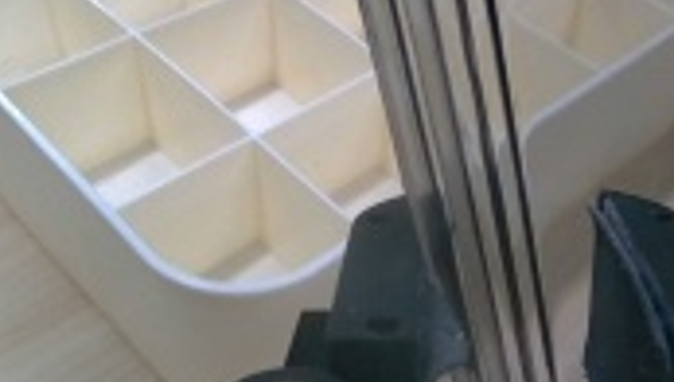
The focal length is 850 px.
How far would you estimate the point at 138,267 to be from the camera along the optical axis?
19.8 centimetres

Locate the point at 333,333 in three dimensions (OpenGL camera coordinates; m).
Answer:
(0.000, -0.013, -0.077)

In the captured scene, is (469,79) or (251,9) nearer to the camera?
(469,79)

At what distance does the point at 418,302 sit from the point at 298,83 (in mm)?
260

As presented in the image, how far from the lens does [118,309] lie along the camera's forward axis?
24.8 centimetres

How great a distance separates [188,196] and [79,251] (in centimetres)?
3.3

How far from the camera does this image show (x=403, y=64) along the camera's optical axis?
0.251 feet

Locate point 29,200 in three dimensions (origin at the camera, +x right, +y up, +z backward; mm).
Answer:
(-90, -3, -262)

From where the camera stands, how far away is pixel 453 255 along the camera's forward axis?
8.2 centimetres

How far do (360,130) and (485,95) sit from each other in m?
0.216

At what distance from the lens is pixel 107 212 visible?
0.653 feet

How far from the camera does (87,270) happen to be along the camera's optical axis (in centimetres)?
25.1

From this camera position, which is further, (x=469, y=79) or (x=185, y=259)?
(x=185, y=259)

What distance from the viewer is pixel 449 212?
81mm

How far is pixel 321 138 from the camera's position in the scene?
281 millimetres

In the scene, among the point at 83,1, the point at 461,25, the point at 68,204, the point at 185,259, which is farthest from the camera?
the point at 83,1

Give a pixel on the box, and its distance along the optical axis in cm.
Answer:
(91, 111), 29.5 cm
